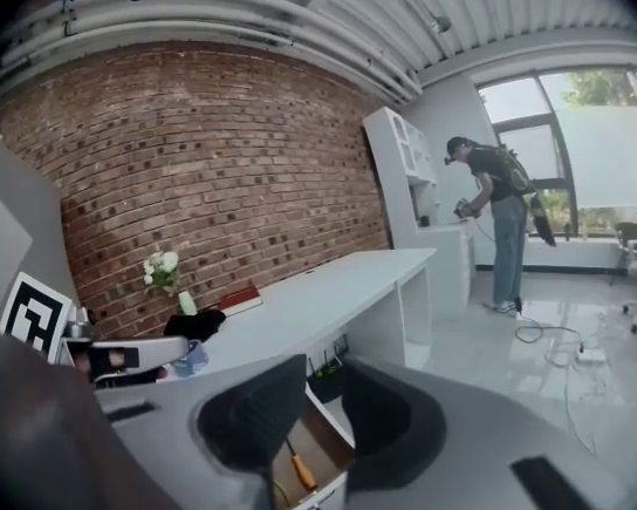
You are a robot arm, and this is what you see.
Q: So how far away from us is the surface at (248,183) in this picture (meters)? Round it. Leave out the unit.
A: 0.90
Q: Which is farther from the spot the photo was taken from, the surface at (316,137) or the surface at (306,332)?
A: surface at (316,137)
Q: Which is nearest the camera out of the surface at (470,174) and the surface at (370,293)?
A: surface at (370,293)
Q: What distance separates the surface at (306,332) from the surface at (370,293) (meters)? Round it. Leave out the unit.
A: 0.24
Q: Is the surface at (422,366) nearer to the camera than the surface at (392,184), or the other way round?
A: surface at (422,366)
Q: Measure the straight-line distance from the surface at (316,137) to the surface at (392,184). In meters, please. Round it. Leave out the unit.
A: 0.73
